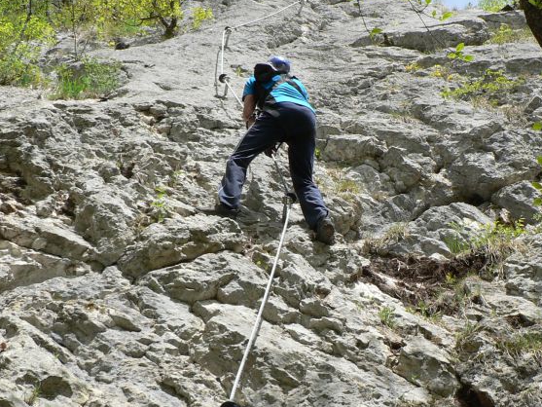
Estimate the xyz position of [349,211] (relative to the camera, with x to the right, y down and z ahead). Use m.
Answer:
(0.80, 0.08, 7.26)

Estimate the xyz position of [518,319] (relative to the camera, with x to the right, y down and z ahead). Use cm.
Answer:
(204, 96, 577)

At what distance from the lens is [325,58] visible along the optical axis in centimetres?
1081

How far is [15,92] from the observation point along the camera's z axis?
295 inches

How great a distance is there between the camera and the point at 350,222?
7.25 metres

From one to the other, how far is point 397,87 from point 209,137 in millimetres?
3069

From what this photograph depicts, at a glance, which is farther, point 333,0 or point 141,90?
point 333,0

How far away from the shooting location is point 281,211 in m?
6.94

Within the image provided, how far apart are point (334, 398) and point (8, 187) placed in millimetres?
3324

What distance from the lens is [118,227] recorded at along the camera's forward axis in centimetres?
607

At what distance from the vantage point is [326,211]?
6.60m

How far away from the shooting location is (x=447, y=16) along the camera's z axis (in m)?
6.98

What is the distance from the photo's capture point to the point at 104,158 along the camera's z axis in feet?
22.5

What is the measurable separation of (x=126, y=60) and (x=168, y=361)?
5275 mm

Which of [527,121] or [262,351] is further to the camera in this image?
[527,121]

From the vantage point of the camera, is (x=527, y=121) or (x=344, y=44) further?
(x=344, y=44)

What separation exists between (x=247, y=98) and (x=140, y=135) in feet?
3.64

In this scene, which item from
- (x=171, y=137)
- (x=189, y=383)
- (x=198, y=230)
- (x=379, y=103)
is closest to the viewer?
(x=189, y=383)

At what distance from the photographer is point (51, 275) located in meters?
5.68

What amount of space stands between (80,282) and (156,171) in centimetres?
158

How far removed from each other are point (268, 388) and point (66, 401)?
4.35 ft

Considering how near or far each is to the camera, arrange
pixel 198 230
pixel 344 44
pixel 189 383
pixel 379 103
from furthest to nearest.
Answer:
1. pixel 344 44
2. pixel 379 103
3. pixel 198 230
4. pixel 189 383

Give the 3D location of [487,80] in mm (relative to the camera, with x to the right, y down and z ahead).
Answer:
(2860, -1634, 9407)
